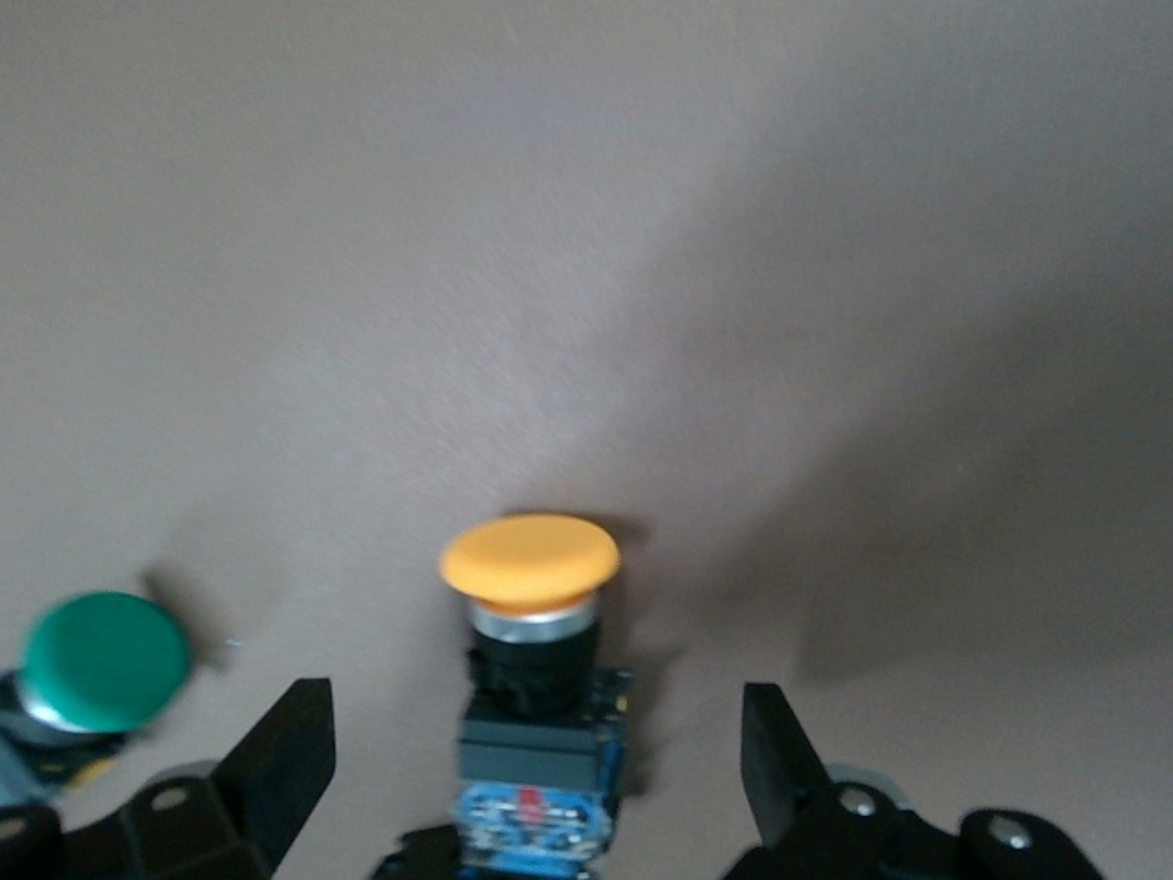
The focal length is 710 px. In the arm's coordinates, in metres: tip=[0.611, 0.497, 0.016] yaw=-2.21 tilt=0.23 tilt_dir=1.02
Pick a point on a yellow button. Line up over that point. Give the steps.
Yellow button: at (526, 563)
Spot straight below the gripper: (544, 701)
Offset right in the image ≈ 0.000 m
Offset up in the image ≈ 0.036 m
Image right, in the arm's axes = (cos(yaw), sin(yaw)) = (cos(-2.21), sin(-2.21)) = (-0.597, -0.803)
Image up, in the arm's axes = (-sin(yaw), cos(yaw)) = (0.803, -0.597)
Move = offset right * image right + offset up * image up = 0.000 * (-0.597, -0.803) + 0.036 * (0.803, -0.597) = (0.029, -0.021) m
Target = tip + move = (0.611, 0.497) + (0.029, -0.021) = (0.640, 0.476) m
Distance to move = sqrt(0.029^2 + (-0.021)^2) = 0.036 m
Lined up before moving (within 0.02 m)? 0.036 >= 0.02, so no
